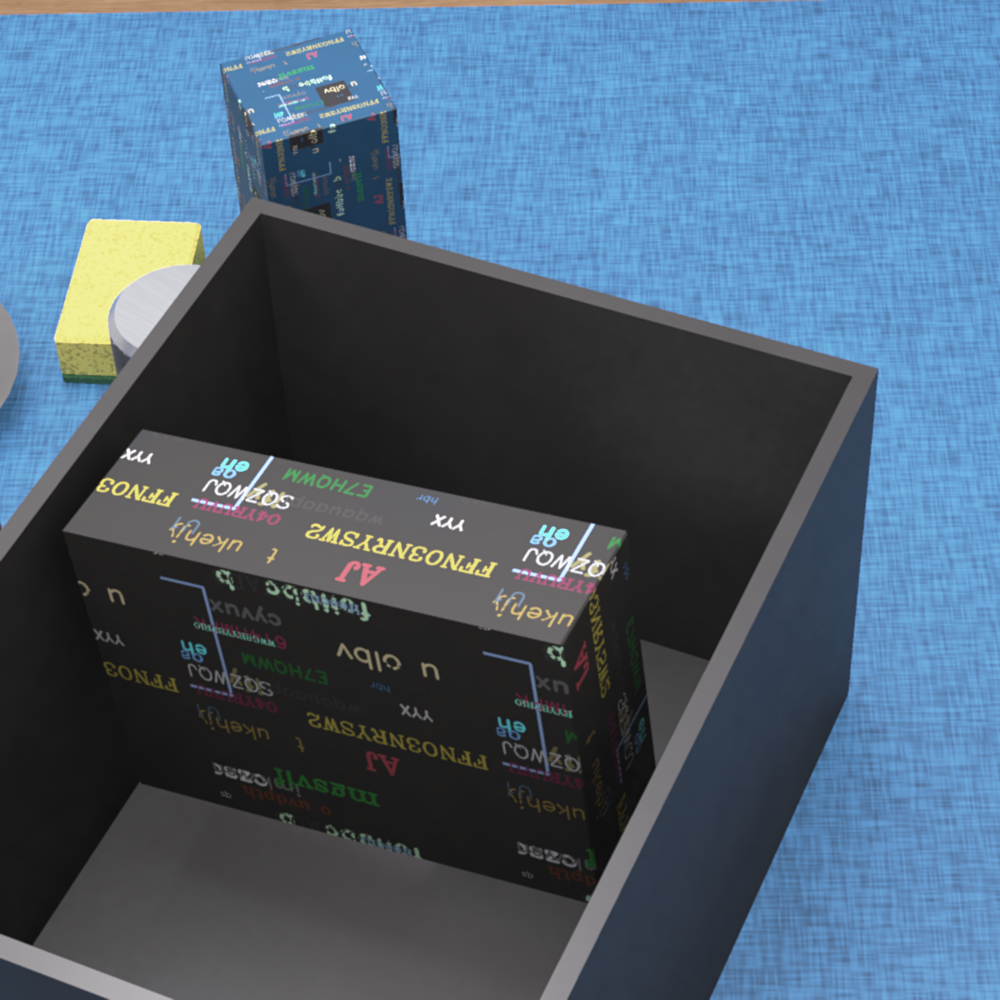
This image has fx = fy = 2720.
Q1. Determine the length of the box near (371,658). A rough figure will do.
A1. My estimate is 0.24 m.

